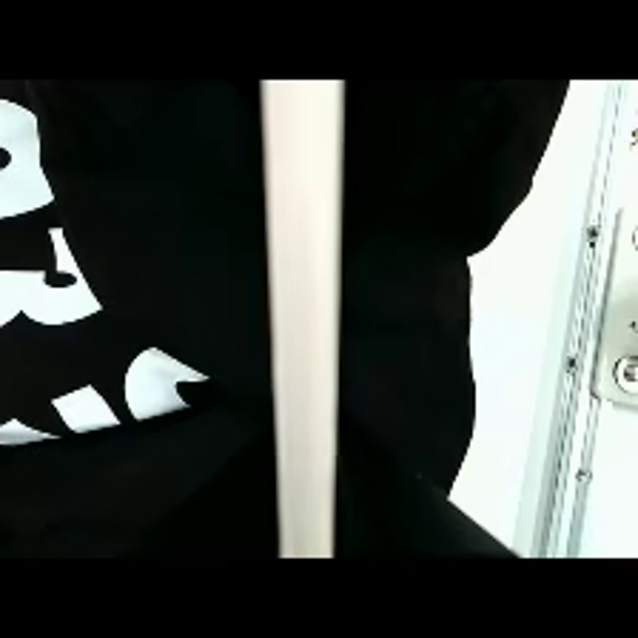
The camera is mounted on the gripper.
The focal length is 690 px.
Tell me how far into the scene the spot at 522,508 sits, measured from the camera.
Around 13.8 in
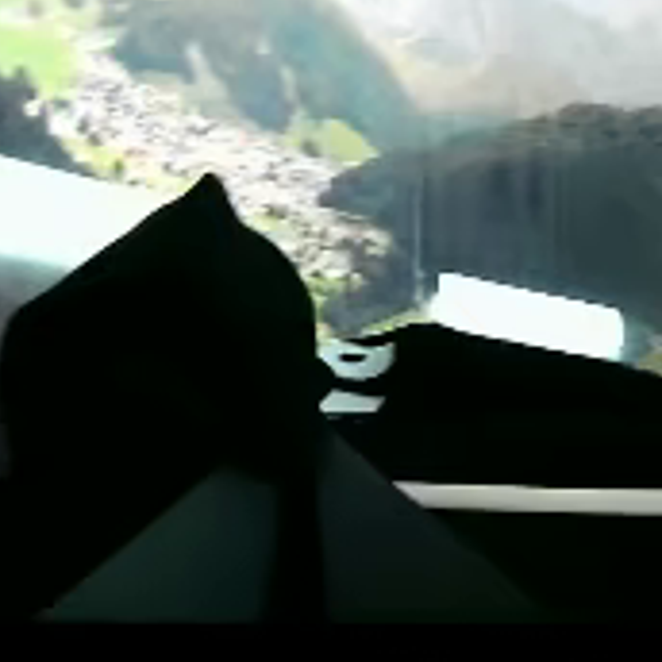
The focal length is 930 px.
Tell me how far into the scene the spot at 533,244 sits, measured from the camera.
Around 28.4 in
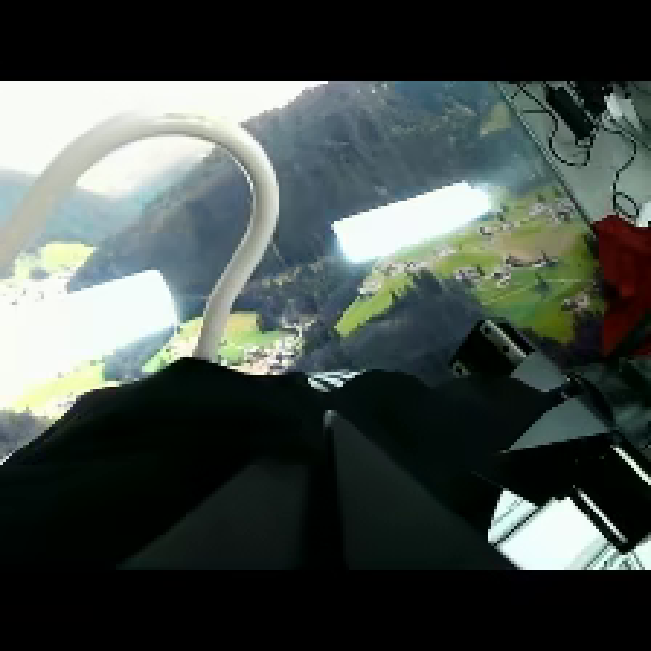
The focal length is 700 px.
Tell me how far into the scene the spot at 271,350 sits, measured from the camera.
Around 27.4 in
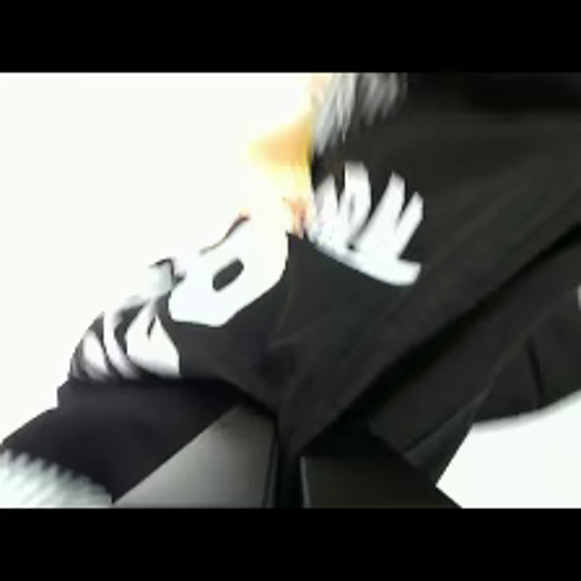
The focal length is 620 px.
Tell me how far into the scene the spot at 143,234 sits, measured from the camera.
Around 19.5 in
